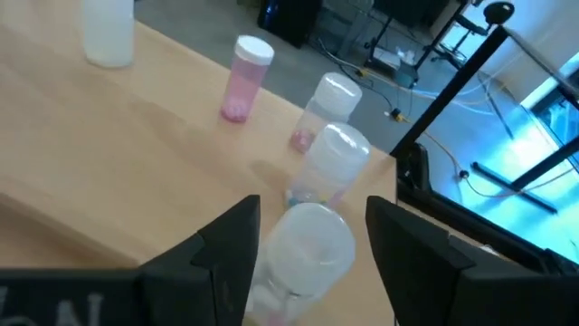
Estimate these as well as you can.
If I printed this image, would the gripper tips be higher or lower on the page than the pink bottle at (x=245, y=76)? Lower
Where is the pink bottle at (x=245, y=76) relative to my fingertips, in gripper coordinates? Left by 0.043 m, up by 0.038 m, forward by 0.130 m
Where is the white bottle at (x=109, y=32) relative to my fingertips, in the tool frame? Left by 0.141 m, up by 0.069 m, forward by 0.134 m
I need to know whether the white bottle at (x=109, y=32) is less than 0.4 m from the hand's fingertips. Yes
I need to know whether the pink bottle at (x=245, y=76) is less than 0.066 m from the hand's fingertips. No
